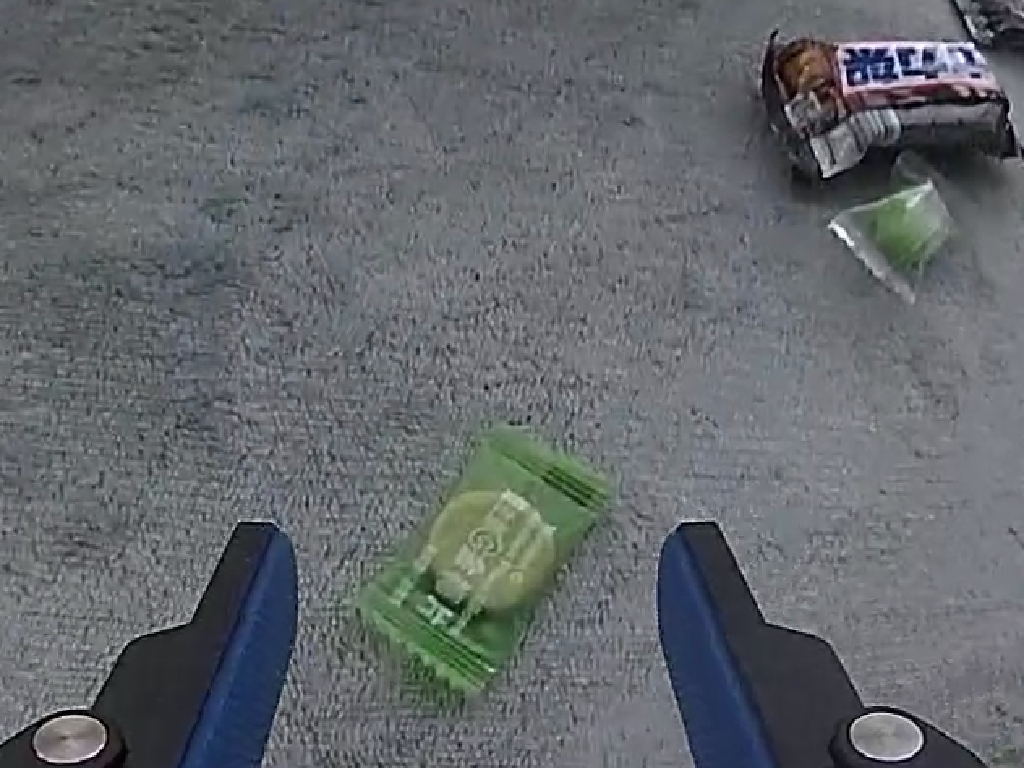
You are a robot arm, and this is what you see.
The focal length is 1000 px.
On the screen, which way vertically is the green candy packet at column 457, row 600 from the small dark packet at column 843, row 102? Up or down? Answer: Down.
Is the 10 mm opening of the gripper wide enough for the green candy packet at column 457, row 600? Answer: No.
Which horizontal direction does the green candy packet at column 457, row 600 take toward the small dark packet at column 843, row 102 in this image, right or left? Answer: Right.
